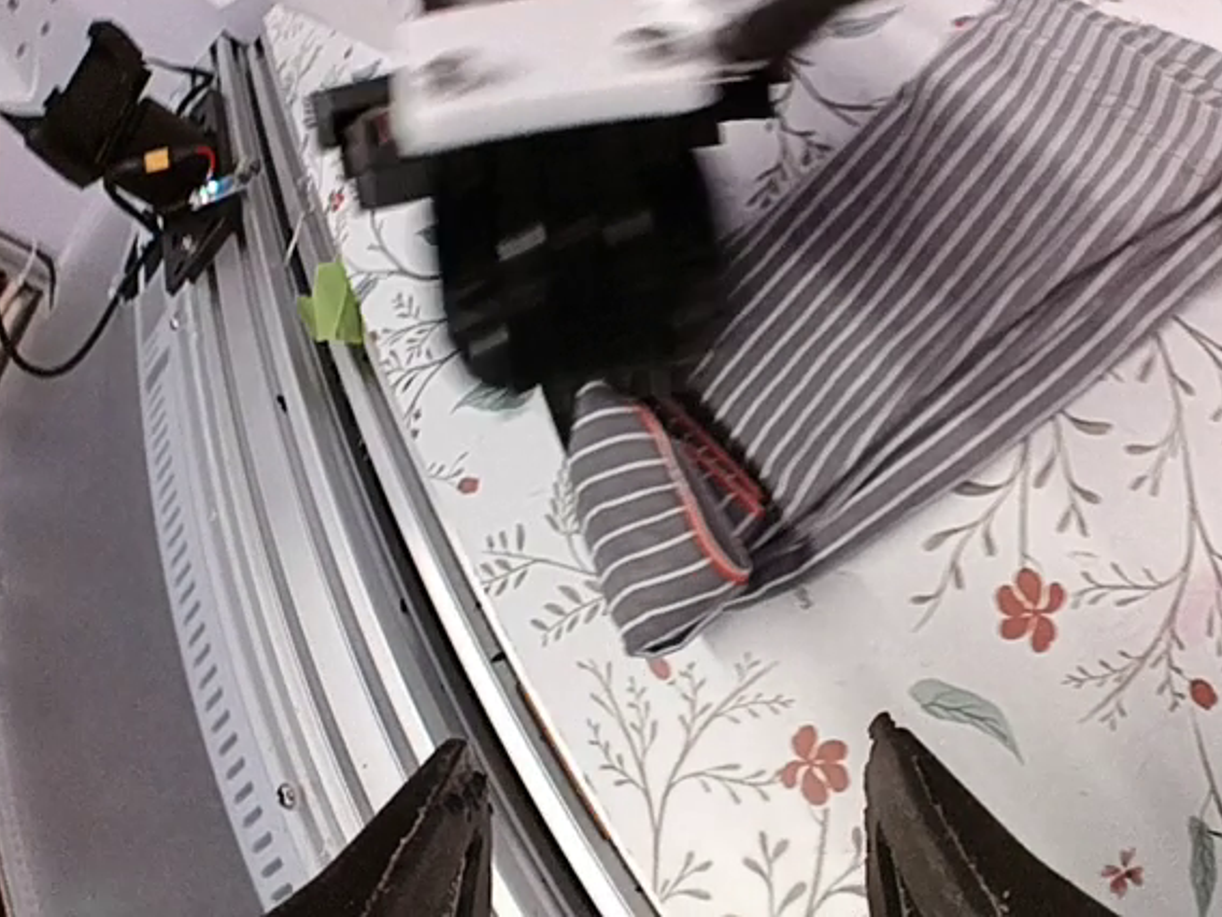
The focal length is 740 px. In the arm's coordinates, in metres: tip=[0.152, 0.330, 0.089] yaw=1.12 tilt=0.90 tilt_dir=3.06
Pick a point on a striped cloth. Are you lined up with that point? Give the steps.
Striped cloth: pixel (870, 319)
Going straight down, the gripper lands at: (820, 722)
Gap right in the image ≈ 0.023 m
Gap up in the image ≈ 0.098 m
Image right, in the arm's axes = (cos(yaw), sin(yaw)) = (cos(1.12), sin(1.12)) = (0.436, 0.900)
Image up, in the arm's axes = (-sin(yaw), cos(yaw)) = (-0.900, 0.436)
Move = gap right × image right + gap up × image up = 0.023 × (0.436, 0.900) + 0.098 × (-0.900, 0.436) = (-0.078, 0.063) m
New position = tip + move = (0.152, 0.330) + (-0.078, 0.063) = (0.074, 0.393) m
Length of the move = √((-0.078)² + 0.063²) = 0.100 m
Lined up (within 0.02 m)? 0.100 ≥ 0.02, so no
